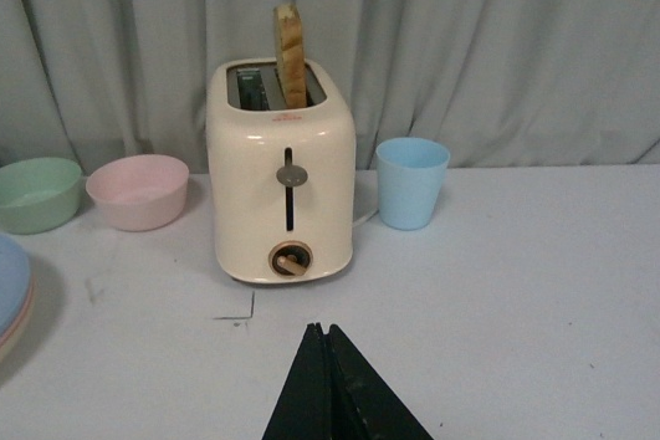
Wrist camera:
Before I do anything, I need to know how wide the toaster at 282,164 is. Tell me briefly.
=> About 0.123 m.
Before I do anything, I need to know how wide the pale blue cup at 402,195 is. Tell me briefly.
=> About 0.064 m.
Tell me which is bigger: the toaster at 282,164 or the pale blue cup at 402,195. Tell me briefly.
=> Larger one: the toaster.
What distance is the toaster at 282,164 from the camera at? Tell me briefly.
=> I'd say 0.396 m.
